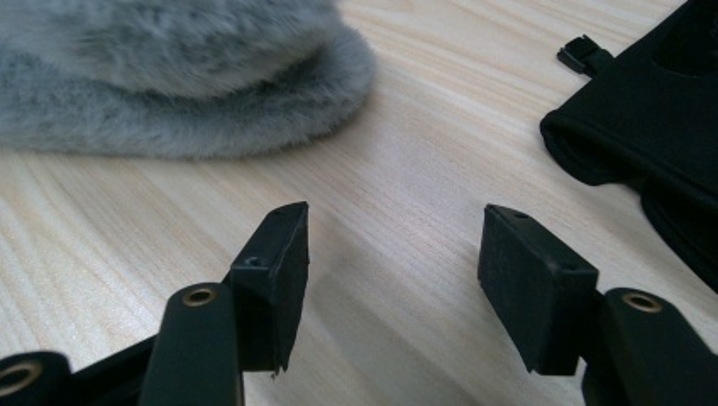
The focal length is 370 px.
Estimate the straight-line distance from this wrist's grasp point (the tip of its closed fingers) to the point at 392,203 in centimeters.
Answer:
1.4

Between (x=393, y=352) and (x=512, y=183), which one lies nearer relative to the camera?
(x=393, y=352)

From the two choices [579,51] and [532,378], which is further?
[579,51]

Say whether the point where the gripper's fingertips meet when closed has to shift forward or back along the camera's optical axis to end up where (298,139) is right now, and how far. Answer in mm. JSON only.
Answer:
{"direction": "forward", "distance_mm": 20}

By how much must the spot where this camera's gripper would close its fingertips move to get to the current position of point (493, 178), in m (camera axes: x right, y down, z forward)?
(0.037, -0.015, 0.013)

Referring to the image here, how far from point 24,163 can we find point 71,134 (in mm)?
39

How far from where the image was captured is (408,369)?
101mm

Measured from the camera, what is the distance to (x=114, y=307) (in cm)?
11.6

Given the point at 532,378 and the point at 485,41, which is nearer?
the point at 532,378

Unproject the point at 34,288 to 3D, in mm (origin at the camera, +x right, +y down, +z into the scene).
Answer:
(-108, 29, 121)

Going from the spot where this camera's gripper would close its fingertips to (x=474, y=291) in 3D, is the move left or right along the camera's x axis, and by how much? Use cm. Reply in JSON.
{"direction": "right", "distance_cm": 2.6}

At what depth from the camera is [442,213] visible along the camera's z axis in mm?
121

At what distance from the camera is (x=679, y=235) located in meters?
0.11

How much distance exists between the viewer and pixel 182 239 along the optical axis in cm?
12.5

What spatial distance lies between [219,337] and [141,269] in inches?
3.38

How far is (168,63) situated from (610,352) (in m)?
0.11

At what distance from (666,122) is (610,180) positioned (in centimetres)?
2.2

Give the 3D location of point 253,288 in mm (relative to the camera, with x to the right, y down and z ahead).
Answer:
(-18, 15, 64)

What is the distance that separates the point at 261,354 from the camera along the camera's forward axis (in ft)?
0.22

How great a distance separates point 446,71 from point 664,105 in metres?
0.07

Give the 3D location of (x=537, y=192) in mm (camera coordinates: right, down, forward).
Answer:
(59, -4, 121)

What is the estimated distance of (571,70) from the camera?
0.14 m

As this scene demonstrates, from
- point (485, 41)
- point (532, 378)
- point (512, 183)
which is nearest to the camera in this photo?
point (532, 378)

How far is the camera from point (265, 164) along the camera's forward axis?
13.6 cm

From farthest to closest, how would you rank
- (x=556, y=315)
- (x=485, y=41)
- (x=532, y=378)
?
(x=485, y=41), (x=532, y=378), (x=556, y=315)

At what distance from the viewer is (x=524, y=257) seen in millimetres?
74

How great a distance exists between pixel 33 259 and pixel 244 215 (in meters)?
0.07
